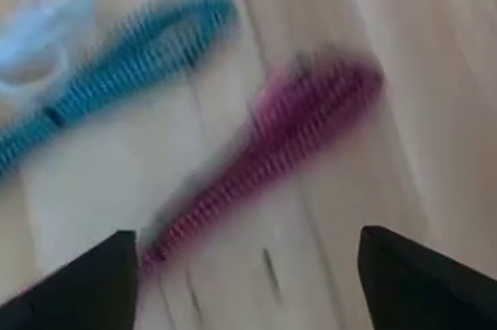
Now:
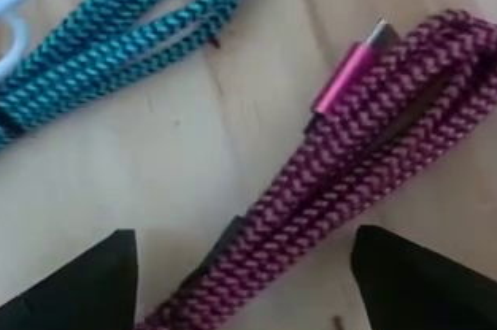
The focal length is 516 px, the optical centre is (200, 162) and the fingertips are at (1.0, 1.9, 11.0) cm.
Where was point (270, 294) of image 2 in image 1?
[220, 230]
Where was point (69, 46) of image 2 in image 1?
[95, 68]
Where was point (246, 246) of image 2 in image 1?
[203, 197]
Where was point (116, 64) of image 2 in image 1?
[126, 80]
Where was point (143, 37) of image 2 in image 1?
[145, 63]
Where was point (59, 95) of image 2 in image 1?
[89, 99]
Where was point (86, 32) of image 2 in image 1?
[107, 58]
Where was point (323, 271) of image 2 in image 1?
[254, 215]
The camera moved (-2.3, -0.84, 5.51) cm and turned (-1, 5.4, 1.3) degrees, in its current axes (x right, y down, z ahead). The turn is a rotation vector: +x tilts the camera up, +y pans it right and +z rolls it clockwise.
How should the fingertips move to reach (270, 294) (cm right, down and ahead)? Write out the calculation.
In image 1: (220, 230)
Lens distortion: small
With the camera's turn undone = (220, 230) rotated by (1, -5.4, -1.3) degrees = (173, 221)
Parallax in x = 173 - 270 = -97 px
Pixels from centre = 173 - 200 = -27 px
Depth = (focal length * move right - pixels from centre * move ahead) / parallax = (516 * (-2.3) - (-27) * 5.51) / (-97) = (-1186.8 - (-148.77)) / (-97) = -1038.03 / (-97) = 10.7 cm
Right of the camera = (x - centre x) * depth / focal length = (270 - 200) * 10.7 / 516 = 1.5 cm
Down from the camera = (y - centre y) * depth / focal length = (294 - 162) * 10.7 / 516 = 2.7 cm
Offset = (right, down, depth) - fingertips = (1.5, 2.7, 10.7) - (1.0, 1.9, 11.0) = (0.5, 0.8, -0.3) cm
Between the fingers? yes
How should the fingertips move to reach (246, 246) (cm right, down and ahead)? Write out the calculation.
In image 1: (203, 197)
Lens distortion: small
With the camera's turn undone = (203, 197) rotated by (1, -5.4, -1.3) degrees = (155, 189)
Parallax in x = 155 - 246 = -91 px
Pixels from centre = 155 - 200 = -45 px
Depth = (focal length * move right - pixels from centre * move ahead) / parallax = (516 * (-2.3) - (-45) * 5.51) / (-91) = (-1186.8 - (-247.95)) / (-91) = -938.85 / (-91) = 10.3 cm
Right of the camera = (x - centre x) * depth / focal length = (246 - 200) * 10.3 / 516 = 0.9 cm
Down from the camera = (y - centre y) * depth / focal length = (246 - 162) * 10.3 / 516 = 1.7 cm
Offset = (right, down, depth) - fingertips = (0.9, 1.7, 10.3) - (1.0, 1.9, 11.0) = (-0.1, -0.2, -0.7) cm
Between the fingers? yes
